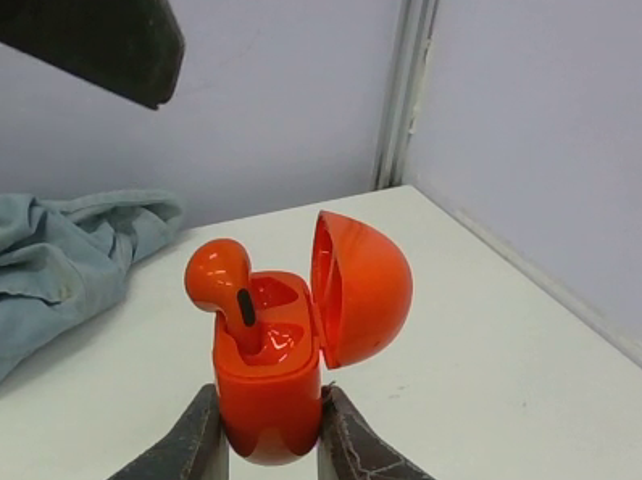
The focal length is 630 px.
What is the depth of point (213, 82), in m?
0.726
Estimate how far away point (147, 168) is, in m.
0.756
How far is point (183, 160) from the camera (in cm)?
76.9
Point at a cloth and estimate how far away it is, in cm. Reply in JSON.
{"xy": [23, 268], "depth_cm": 62.4}
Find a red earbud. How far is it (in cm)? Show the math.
Pixel: (216, 279)
Edges: (195, 303), (251, 293)
Span in the image = sqrt((251 - 195)^2 + (303 - 293)^2) = 57 px
Actual span: about 1.0 cm
Depth = focal length * actual span / span in the image = 630 * 1.0 / 57 = 11.1 cm
